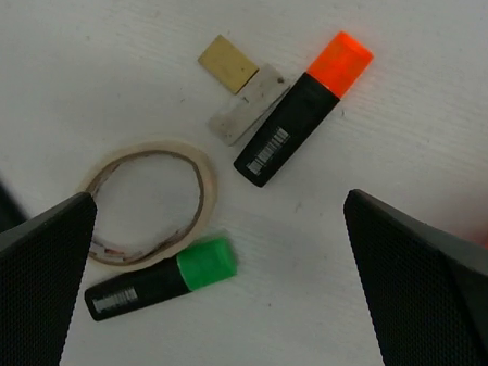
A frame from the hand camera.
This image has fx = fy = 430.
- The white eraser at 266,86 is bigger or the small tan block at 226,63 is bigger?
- The white eraser
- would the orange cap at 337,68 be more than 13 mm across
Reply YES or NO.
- YES
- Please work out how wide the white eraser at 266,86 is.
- ~19 mm
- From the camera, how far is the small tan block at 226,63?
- ~263 mm
